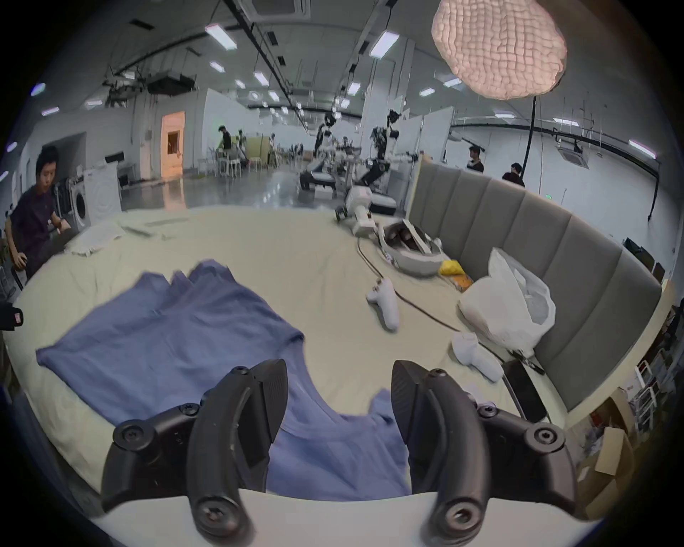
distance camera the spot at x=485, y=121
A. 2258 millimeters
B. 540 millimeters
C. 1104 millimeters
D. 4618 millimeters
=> D
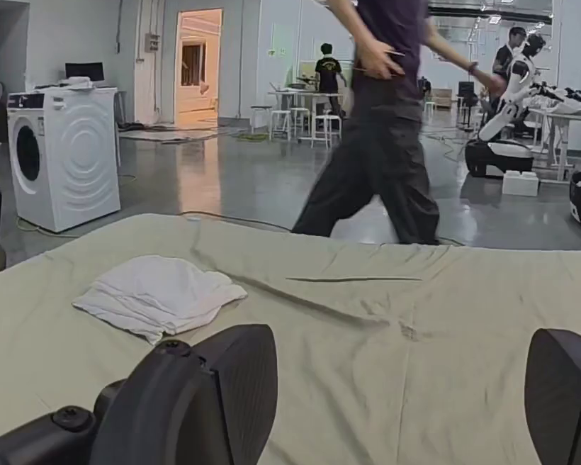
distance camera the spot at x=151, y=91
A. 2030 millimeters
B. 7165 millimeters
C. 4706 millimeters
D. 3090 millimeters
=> B
